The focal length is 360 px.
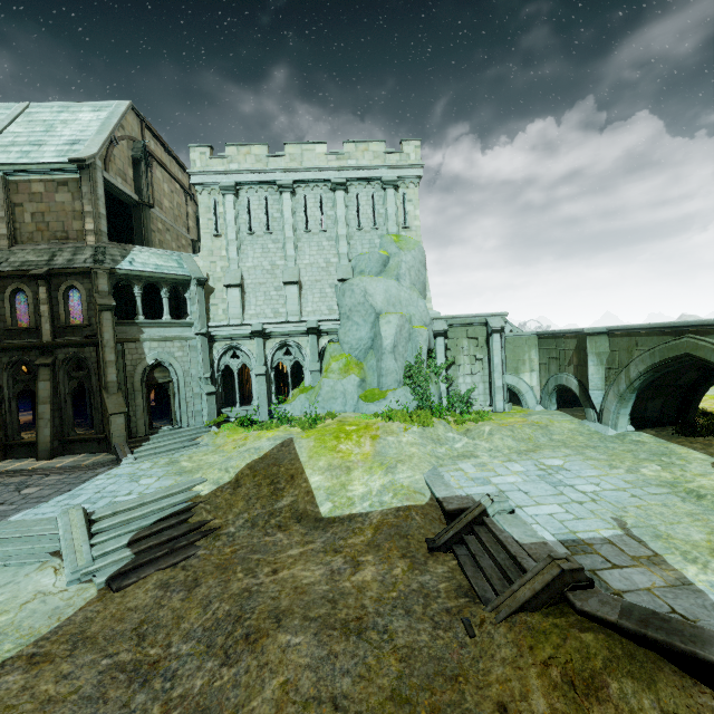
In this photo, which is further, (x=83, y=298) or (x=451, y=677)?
(x=83, y=298)

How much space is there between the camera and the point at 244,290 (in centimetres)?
2148

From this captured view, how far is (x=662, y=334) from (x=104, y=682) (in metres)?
19.6

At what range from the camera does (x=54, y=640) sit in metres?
7.51

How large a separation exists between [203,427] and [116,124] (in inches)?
715

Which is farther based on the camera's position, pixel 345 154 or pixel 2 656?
pixel 345 154

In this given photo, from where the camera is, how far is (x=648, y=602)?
6.33m

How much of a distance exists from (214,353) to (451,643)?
18793mm

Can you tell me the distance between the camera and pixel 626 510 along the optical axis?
31.4 feet

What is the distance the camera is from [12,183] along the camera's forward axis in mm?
18234

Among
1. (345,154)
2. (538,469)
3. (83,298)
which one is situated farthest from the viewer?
(345,154)

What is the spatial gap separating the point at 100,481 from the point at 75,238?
12.7 meters

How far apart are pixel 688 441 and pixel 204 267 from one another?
83.1 feet

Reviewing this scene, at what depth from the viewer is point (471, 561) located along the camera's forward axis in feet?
29.1

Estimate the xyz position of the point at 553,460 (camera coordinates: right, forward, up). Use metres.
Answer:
(7.55, 13.69, -3.96)

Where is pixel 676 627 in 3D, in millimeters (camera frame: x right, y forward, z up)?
(5141, 5742, -4352)

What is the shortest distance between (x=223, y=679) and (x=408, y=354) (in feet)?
50.6

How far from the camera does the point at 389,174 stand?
71.4ft

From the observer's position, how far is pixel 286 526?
456 inches

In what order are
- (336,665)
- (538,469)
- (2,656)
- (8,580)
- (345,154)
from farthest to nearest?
(345,154) → (538,469) → (8,580) → (2,656) → (336,665)

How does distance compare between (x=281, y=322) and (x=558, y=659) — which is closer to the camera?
(x=558, y=659)

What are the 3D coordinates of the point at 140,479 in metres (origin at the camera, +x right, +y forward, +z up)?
(-8.68, 14.27, -4.88)

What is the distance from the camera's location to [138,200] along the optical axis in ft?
72.8
